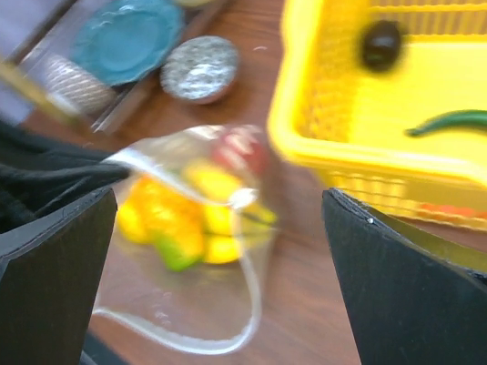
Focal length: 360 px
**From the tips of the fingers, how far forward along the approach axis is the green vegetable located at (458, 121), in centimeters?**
Roughly 21.5 centimeters ahead of the tips.

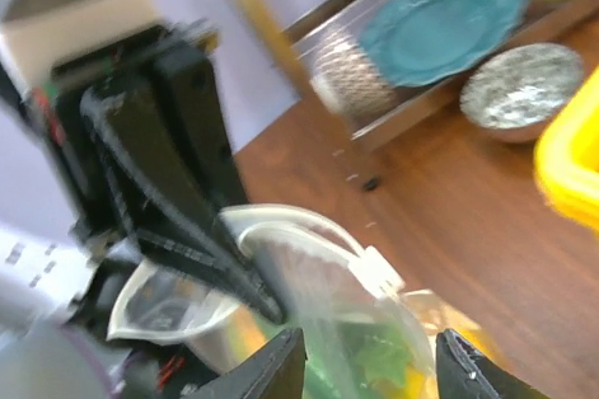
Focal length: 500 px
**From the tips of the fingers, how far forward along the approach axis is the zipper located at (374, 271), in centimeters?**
Roughly 3.5 centimeters ahead of the tips.

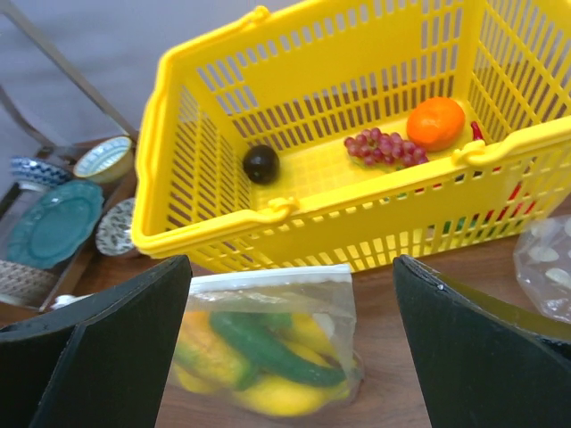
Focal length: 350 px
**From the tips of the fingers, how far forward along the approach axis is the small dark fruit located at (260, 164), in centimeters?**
Roughly 35.2 centimeters ahead of the tips.

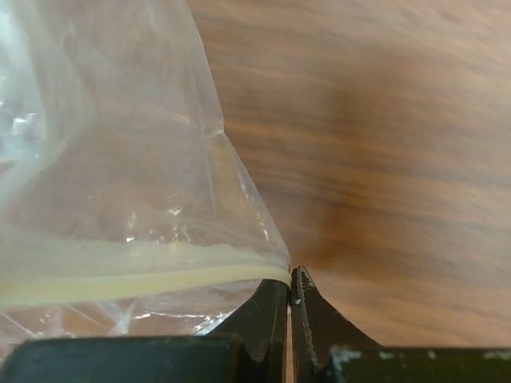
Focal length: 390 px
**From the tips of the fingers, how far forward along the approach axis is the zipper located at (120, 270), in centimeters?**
Roughly 2.4 centimeters ahead of the tips.

